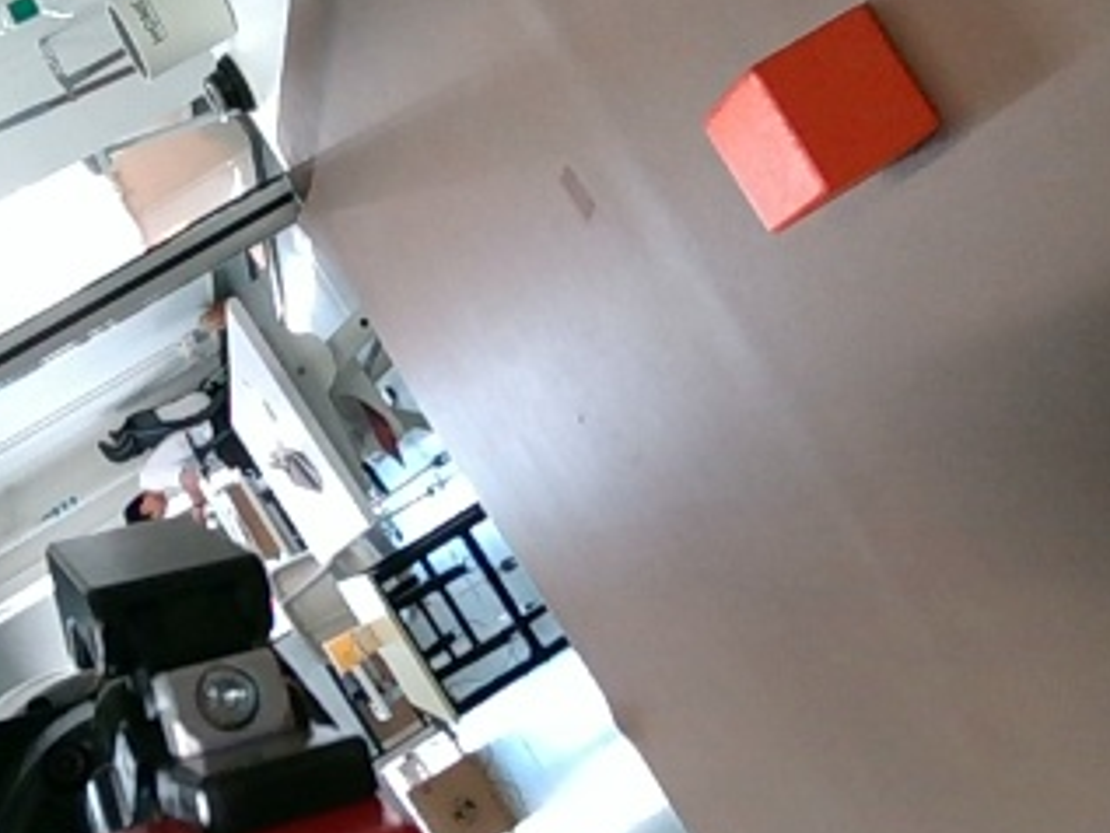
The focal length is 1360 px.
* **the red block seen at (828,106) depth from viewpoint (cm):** 44.4
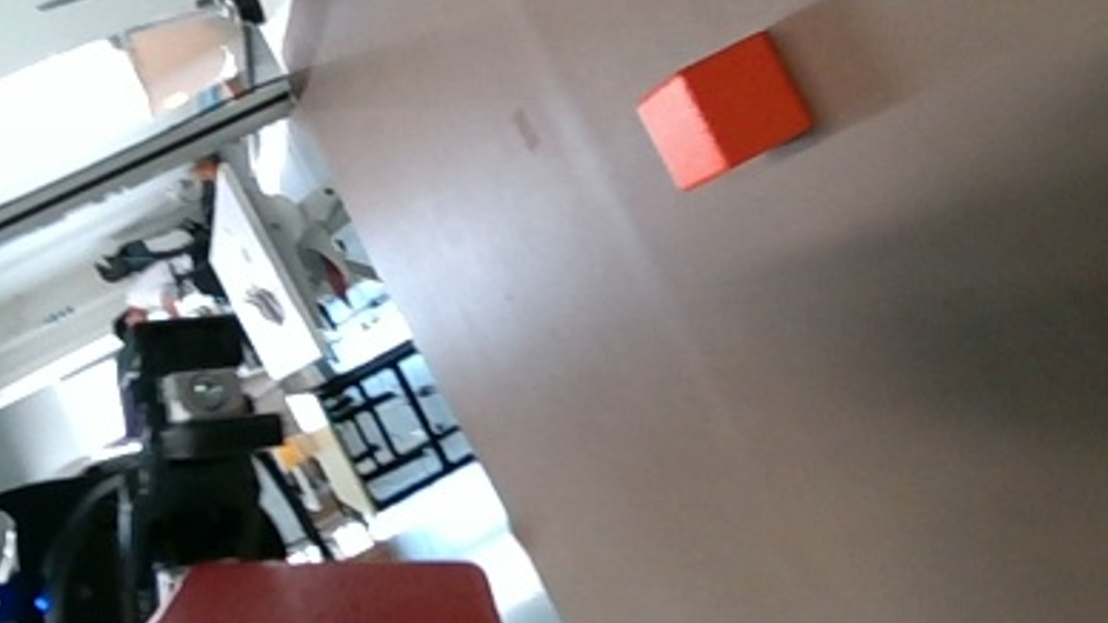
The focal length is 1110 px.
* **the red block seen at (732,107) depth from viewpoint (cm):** 48.8
